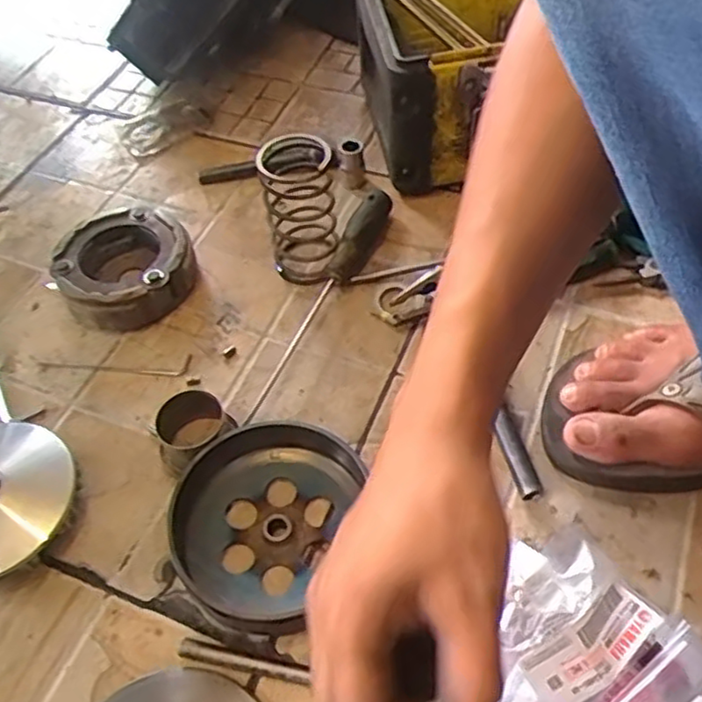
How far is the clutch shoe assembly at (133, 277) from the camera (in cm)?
53.4
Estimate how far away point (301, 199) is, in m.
0.494
